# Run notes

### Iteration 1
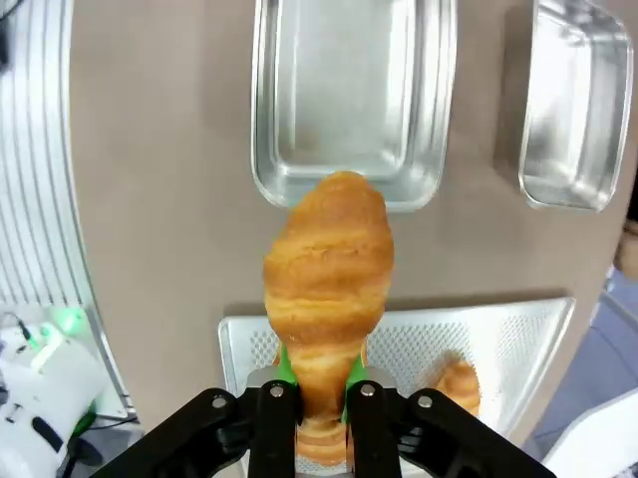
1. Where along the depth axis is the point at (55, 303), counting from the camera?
about 45.0 cm
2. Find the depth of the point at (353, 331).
about 11.1 cm
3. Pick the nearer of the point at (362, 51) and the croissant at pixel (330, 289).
the croissant at pixel (330, 289)

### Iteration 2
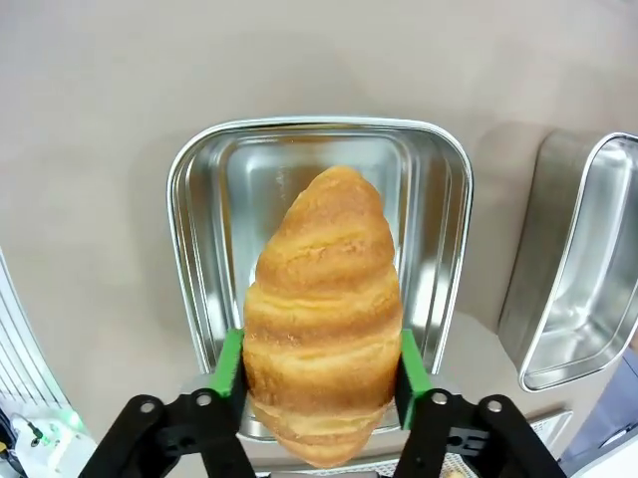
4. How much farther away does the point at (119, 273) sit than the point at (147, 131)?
about 3.2 cm
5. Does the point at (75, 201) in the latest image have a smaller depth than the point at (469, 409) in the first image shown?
yes
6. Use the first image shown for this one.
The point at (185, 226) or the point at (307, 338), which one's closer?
the point at (307, 338)
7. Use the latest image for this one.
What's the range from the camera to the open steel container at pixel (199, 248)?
about 16.7 cm
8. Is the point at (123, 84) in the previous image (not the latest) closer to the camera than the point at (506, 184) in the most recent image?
no
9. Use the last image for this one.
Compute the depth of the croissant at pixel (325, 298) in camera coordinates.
about 11.0 cm
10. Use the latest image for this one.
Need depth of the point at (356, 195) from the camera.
about 11.6 cm
